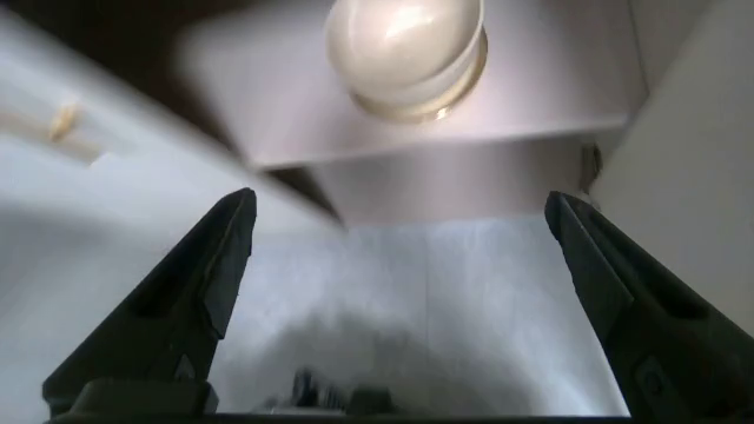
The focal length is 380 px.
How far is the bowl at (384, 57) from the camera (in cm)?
36.2
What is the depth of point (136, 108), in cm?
29.9
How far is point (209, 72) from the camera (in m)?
0.504
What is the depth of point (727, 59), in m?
0.194
